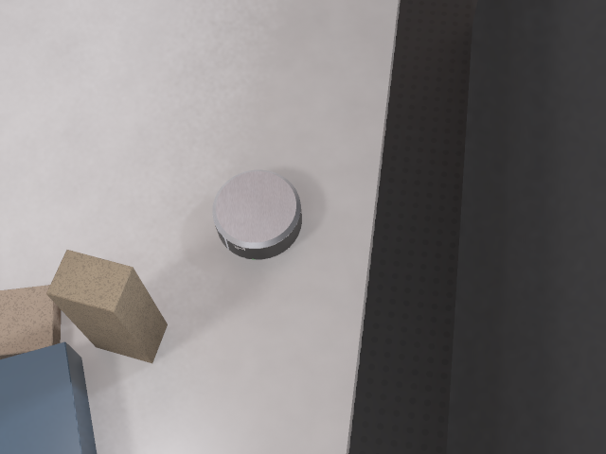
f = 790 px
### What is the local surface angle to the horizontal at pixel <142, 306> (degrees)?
about 90°

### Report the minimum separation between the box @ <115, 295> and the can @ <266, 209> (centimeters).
about 9.2 centimeters

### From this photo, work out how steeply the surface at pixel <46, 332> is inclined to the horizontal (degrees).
about 1°

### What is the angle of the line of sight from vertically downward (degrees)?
about 26°

